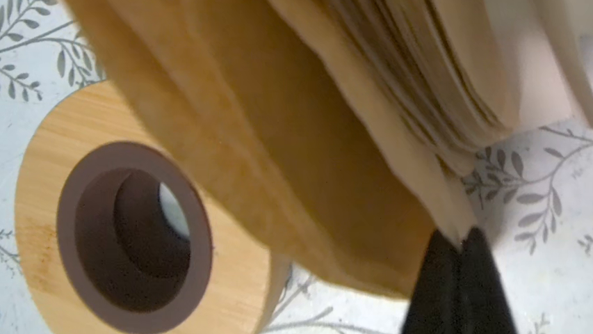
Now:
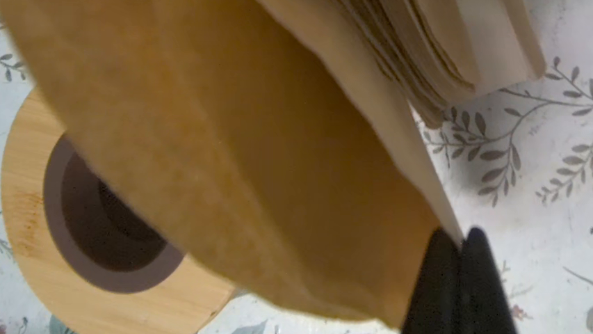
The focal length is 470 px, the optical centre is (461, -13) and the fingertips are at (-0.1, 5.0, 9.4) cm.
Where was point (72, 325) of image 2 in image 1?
out of view
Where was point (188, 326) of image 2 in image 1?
out of view
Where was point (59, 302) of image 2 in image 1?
out of view
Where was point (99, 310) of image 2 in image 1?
out of view
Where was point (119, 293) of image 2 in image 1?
out of view
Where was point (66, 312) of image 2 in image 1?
out of view
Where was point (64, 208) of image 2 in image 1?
[77, 242]
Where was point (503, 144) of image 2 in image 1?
[542, 187]
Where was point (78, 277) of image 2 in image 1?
[92, 315]
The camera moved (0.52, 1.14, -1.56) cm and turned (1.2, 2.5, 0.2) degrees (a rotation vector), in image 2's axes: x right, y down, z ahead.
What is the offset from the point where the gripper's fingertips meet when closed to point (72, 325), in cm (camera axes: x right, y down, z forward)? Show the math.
Match in image 1: out of view, so can't triangulate
Estimated depth ~ 16.8 cm
Right of the camera ~ -13.9 cm
Down from the camera ~ 11.4 cm
Offset = (right, down, depth) - fingertips = (-13.9, 11.4, 16.8) - (-0.1, 5.0, 9.4) = (-13.8, 6.4, 7.4) cm
Between the fingers? no
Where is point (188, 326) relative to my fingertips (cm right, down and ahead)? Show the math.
Match in image 1: out of view, so can't triangulate
Estimated depth ~ 16.1 cm
Right of the camera ~ -9.3 cm
Down from the camera ~ 10.9 cm
Offset = (right, down, depth) - fingertips = (-9.3, 10.9, 16.1) - (-0.1, 5.0, 9.4) = (-9.2, 5.9, 6.7) cm
Between the fingers? no
